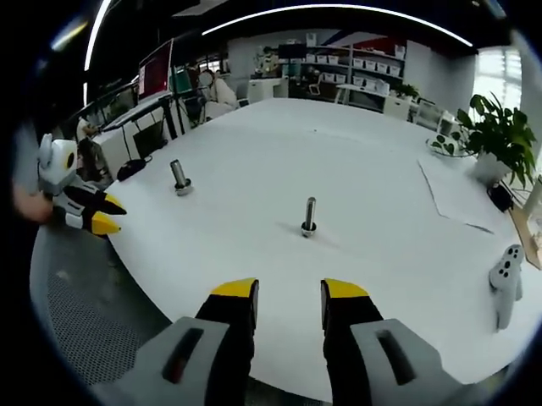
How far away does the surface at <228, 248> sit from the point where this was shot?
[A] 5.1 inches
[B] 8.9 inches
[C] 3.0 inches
B
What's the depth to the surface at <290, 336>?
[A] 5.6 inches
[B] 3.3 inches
A
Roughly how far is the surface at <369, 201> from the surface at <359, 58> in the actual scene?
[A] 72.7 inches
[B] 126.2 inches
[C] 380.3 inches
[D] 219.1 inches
D
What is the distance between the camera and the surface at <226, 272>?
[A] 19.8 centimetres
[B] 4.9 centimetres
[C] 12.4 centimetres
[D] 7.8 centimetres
A
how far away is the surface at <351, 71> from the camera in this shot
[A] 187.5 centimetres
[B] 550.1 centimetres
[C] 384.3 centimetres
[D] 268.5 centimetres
C
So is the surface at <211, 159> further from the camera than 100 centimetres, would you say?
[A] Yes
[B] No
B
